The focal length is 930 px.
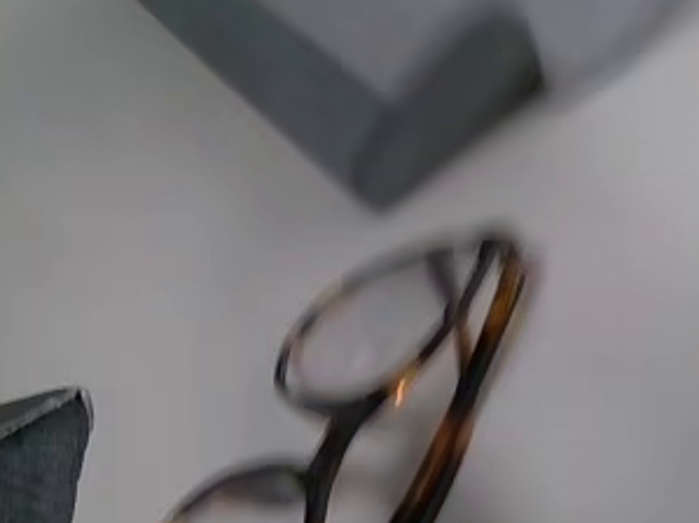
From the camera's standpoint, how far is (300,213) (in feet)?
0.744

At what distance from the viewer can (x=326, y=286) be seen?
21.0cm

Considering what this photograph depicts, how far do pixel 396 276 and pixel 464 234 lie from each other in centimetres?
2.0

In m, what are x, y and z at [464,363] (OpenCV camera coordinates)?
(0.024, 0.021, 0.190)

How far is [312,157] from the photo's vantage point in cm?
24.0

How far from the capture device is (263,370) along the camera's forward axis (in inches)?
7.72

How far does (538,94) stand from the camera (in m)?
0.243

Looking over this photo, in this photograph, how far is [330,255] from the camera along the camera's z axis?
0.216 m

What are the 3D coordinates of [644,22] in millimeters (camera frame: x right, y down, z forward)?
(79, -64, 255)

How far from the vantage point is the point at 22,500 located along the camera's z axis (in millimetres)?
78

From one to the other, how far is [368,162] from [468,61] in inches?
1.30

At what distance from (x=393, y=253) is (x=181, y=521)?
7.8cm

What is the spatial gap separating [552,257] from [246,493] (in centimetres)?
8.5

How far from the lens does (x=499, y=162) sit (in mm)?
230

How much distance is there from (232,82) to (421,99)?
5.2 cm

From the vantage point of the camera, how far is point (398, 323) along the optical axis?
200mm

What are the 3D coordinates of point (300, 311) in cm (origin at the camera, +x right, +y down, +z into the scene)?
(-1.1, 1.1, 20.6)

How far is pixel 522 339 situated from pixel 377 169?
0.053 m
